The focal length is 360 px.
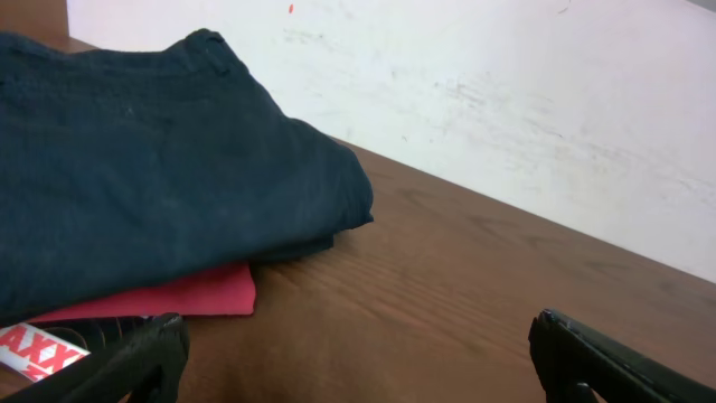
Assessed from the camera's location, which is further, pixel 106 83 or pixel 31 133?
pixel 106 83

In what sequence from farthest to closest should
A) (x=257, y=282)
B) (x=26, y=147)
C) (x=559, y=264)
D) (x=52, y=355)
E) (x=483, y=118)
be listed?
(x=483, y=118)
(x=559, y=264)
(x=257, y=282)
(x=52, y=355)
(x=26, y=147)

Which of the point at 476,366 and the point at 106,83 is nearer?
the point at 106,83

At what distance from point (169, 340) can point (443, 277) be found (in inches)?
13.69

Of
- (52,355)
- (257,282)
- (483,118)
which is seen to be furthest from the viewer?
(483,118)

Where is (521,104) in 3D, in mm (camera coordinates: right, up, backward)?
(241, 146, -543)

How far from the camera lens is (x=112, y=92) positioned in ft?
0.687

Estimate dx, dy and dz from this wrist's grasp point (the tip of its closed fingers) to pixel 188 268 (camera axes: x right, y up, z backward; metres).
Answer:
(-0.081, 0.002, -0.078)

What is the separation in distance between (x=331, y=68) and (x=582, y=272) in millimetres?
476

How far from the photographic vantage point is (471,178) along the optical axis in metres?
0.609

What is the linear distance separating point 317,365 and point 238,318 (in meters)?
0.069

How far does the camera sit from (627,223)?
607mm

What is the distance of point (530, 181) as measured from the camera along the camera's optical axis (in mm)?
597

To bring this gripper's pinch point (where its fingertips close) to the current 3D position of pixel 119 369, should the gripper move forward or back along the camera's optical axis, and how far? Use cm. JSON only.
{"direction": "back", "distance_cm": 2.7}

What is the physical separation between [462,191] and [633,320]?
0.285 meters

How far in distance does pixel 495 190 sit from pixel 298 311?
435 millimetres

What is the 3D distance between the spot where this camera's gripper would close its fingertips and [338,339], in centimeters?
20.9

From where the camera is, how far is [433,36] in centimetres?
51.6

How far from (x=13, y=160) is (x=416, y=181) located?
19.18 inches

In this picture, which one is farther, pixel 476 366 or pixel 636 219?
pixel 636 219

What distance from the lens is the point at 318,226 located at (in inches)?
9.67

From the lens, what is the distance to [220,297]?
0.841 ft

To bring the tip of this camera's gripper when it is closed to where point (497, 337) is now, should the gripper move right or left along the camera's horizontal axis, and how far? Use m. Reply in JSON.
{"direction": "right", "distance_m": 0.134}

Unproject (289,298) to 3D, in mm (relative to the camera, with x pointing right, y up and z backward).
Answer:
(-61, -81, -306)

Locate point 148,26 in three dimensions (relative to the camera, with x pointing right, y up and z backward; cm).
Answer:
(-33.9, 28.0, -57.3)

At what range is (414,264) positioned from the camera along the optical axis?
0.402 metres

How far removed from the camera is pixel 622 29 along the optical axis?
481mm
